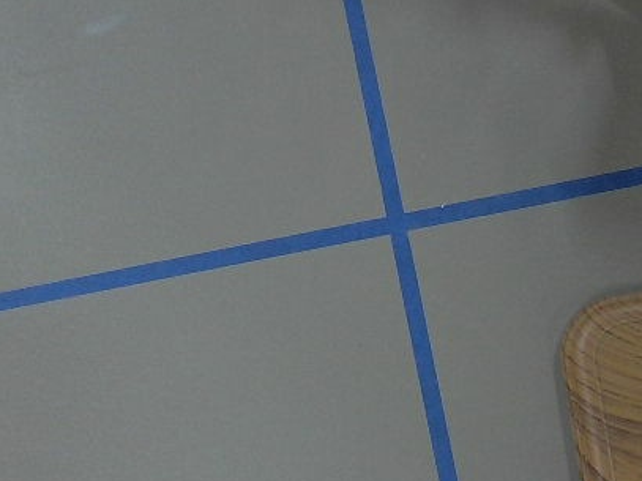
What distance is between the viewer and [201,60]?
16.45 inches

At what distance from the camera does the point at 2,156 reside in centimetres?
42.3

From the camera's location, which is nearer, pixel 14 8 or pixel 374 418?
pixel 374 418

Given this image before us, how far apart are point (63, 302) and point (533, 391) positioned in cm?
26.3

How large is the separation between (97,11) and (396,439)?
289mm

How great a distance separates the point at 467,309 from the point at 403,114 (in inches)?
4.48

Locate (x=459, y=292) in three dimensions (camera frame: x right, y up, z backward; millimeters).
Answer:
(76, -29, -398)

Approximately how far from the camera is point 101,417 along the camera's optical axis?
40.8 centimetres

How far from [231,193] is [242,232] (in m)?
0.02

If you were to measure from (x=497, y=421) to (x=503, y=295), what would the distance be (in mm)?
69

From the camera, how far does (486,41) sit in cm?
40.6

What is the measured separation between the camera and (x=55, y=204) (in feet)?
1.37

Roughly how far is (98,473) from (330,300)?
0.522 ft

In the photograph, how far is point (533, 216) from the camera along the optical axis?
1.303 ft

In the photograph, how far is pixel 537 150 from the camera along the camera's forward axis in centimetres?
40.0

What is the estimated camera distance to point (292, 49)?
1.359 feet

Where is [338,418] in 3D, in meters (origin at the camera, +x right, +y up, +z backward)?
(0.009, -0.098, -0.398)

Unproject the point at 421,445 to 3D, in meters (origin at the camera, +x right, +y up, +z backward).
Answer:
(0.055, -0.112, -0.393)

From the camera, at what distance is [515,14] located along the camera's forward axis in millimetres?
406
